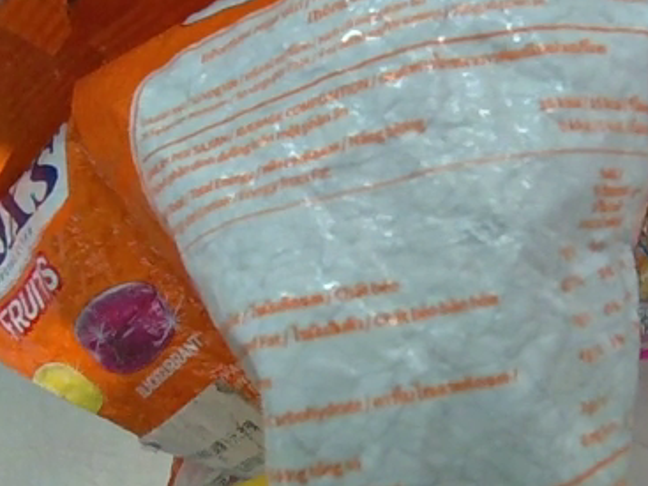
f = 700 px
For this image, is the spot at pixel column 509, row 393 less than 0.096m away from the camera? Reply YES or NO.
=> YES.
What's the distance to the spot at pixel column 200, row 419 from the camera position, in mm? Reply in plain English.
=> Along the camera's viewing axis, the spot at pixel column 200, row 419 is 97mm out.
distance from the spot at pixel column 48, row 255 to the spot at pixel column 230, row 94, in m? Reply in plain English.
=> The real-world distance between the spot at pixel column 48, row 255 and the spot at pixel column 230, row 94 is approximately 0.045m.
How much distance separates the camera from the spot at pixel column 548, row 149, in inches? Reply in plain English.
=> From the viewpoint of this photo, the spot at pixel column 548, row 149 is 2.1in away.
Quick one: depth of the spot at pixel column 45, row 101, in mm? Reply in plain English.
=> The camera sees the spot at pixel column 45, row 101 at a depth of 89mm.
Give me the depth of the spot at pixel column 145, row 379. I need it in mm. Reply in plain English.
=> Seen from the camera, the spot at pixel column 145, row 379 lies at a depth of 96mm.
